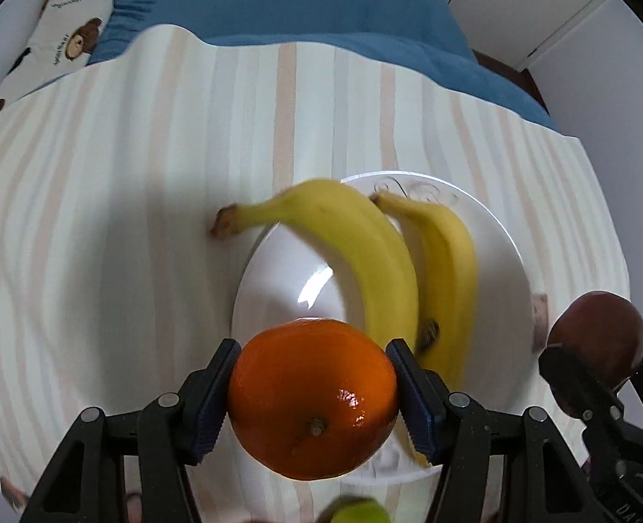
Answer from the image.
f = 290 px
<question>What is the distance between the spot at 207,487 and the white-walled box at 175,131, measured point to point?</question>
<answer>not in this picture</answer>
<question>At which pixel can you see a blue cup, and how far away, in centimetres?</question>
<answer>no blue cup in this image</answer>
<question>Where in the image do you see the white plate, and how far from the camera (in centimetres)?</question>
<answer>287,278, 16.3 centimeters</answer>
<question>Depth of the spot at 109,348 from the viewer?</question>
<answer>12.0 centimeters</answer>
